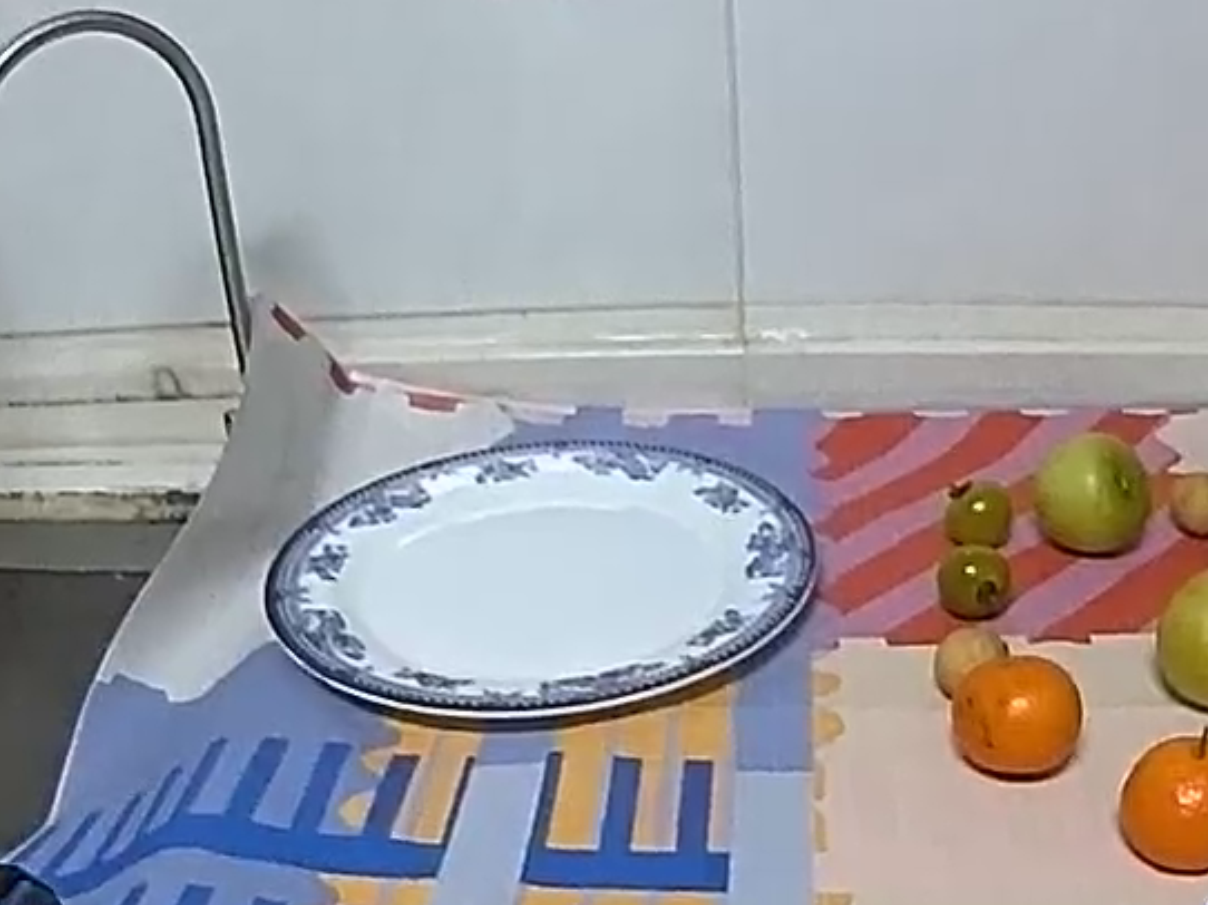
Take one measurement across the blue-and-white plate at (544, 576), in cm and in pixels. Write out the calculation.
Actual size ≈ 21.7 cm
Opposite edges: (269, 613), (813, 548)
Apparent size = √((813 - 269)² + (613 - 548)²) = 548 px
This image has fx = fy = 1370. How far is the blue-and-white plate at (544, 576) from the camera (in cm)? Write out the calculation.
Distance = focal length · actual size / apparent size = 1370 · 21.7 / 548 = 54.2 cm
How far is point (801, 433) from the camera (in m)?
0.660
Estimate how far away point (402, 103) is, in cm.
63.9
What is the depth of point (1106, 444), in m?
0.536
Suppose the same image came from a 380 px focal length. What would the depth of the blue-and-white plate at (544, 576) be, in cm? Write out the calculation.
Distance = focal length · actual size / apparent size = 380 · 21.7 / 548 = 15.0 cm
